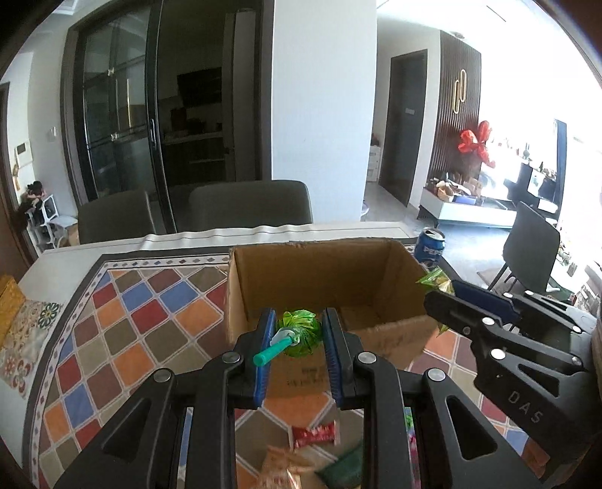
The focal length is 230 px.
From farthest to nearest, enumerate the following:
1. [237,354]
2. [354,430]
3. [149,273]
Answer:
[149,273]
[354,430]
[237,354]

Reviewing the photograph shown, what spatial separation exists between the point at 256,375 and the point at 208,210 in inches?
24.83

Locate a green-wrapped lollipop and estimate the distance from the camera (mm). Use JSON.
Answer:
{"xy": [298, 333], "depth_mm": 114}

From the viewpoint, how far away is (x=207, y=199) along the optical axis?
0.62m

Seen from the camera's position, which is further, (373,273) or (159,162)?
(159,162)

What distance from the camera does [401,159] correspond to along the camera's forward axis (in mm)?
2869

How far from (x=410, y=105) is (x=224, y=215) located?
3.09m

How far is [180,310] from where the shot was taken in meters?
0.38

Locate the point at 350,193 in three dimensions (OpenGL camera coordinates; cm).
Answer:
(33.8, 40.3, -143.1)

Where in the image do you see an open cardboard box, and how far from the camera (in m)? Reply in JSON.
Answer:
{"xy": [320, 270], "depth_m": 0.324}

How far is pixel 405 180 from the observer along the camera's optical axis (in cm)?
282.1

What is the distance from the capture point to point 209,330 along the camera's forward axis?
0.35 meters

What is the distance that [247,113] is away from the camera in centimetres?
121.5

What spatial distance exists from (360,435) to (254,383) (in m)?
0.25

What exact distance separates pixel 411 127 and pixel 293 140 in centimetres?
229.6

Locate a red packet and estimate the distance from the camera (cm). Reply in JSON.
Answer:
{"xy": [315, 435], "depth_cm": 21.1}

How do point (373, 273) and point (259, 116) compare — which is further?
point (259, 116)

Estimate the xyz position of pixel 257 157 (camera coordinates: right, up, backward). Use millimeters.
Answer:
(-235, 574, -1255)

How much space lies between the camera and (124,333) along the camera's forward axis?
322 millimetres

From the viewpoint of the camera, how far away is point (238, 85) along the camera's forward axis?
3.629 feet
